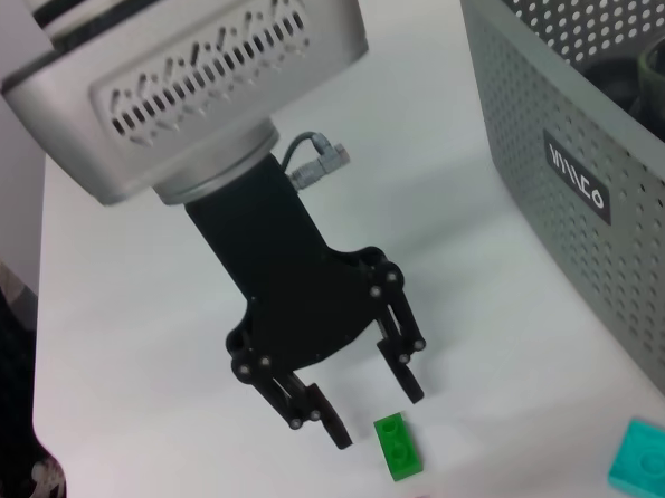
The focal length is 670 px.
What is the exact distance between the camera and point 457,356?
380 mm

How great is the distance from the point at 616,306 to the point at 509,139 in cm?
11.7

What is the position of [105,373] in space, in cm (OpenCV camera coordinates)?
(-15.1, 8.3, 45.7)

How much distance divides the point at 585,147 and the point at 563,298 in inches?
5.02

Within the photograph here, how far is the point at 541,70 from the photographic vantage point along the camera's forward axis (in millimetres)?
275

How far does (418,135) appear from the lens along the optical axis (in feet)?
1.718

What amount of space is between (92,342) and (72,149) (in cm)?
30.0

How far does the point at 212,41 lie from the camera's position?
0.679ft

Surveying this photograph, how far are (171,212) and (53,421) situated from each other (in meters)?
0.187

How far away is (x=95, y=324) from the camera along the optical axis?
1.620 feet

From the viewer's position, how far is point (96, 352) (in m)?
0.474

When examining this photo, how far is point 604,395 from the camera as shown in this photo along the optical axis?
338 millimetres

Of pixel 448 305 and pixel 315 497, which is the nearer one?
pixel 315 497

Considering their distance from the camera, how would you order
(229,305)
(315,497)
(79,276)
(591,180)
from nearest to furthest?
(591,180) → (315,497) → (229,305) → (79,276)

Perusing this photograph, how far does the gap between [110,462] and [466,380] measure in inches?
8.48

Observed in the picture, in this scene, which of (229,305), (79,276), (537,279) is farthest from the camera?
(79,276)

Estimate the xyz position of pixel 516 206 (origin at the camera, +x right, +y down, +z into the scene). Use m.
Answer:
(0.121, -0.028, 0.441)

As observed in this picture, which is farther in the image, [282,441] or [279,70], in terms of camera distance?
[282,441]

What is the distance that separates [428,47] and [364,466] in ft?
1.281

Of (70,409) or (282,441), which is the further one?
(70,409)

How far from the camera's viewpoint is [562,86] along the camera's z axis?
0.869 feet

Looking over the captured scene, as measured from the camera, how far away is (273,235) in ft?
0.893

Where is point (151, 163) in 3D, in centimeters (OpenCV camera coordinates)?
(-5.8, -2.7, 21.9)
